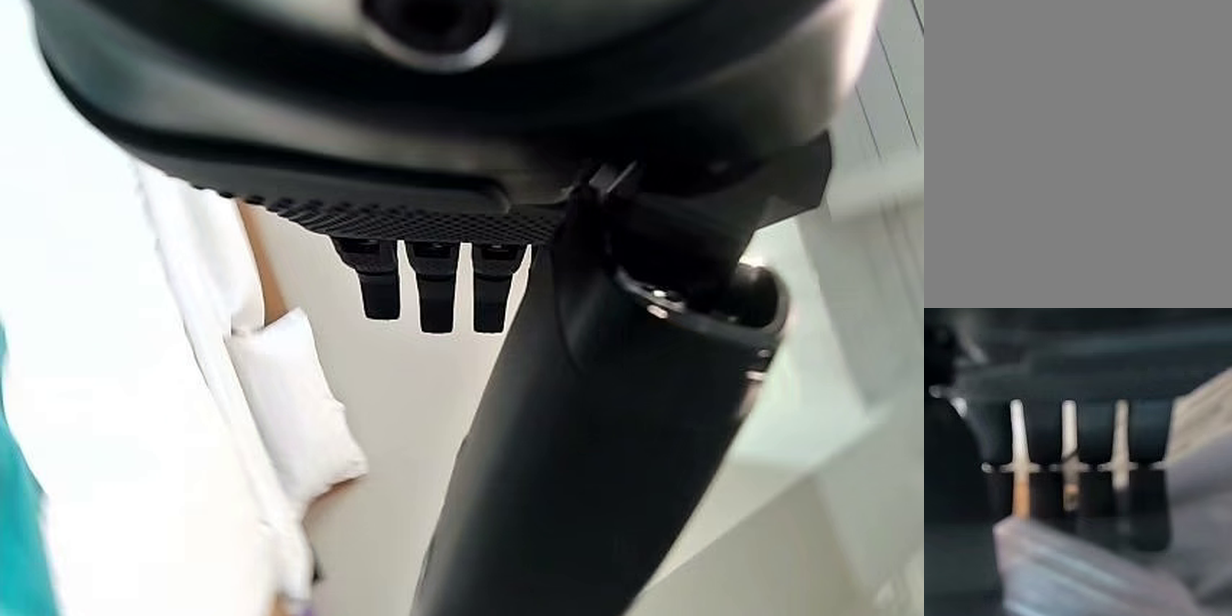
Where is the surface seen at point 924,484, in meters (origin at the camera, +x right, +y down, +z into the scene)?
(-0.031, 0.005, 0.072)

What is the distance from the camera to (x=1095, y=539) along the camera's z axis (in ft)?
0.419

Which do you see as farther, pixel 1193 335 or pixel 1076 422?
pixel 1076 422

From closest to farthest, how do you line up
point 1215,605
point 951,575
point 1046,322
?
point 1046,322, point 951,575, point 1215,605

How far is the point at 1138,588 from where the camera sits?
0.116m

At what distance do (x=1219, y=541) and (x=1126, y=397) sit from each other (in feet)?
0.257

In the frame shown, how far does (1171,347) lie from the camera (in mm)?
62

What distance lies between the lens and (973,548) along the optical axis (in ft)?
0.266

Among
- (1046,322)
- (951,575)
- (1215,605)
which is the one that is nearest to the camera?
(1046,322)

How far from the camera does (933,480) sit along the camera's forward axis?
73 millimetres

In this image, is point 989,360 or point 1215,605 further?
point 1215,605

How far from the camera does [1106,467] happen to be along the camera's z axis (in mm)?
142

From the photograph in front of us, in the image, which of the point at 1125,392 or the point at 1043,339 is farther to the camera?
the point at 1125,392

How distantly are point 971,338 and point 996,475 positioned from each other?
8.3 centimetres

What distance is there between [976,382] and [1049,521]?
0.224 ft

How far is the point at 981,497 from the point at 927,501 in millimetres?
14

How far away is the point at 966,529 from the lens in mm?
80

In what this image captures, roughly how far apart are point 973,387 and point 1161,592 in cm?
9.0

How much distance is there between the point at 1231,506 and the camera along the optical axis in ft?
0.547

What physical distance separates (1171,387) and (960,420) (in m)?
0.050

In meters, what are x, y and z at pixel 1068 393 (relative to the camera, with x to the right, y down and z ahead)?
(-0.002, -0.017, 0.088)

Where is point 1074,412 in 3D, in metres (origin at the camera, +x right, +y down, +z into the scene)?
(-0.001, -0.019, 0.131)

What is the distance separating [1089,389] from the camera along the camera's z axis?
8.5 cm
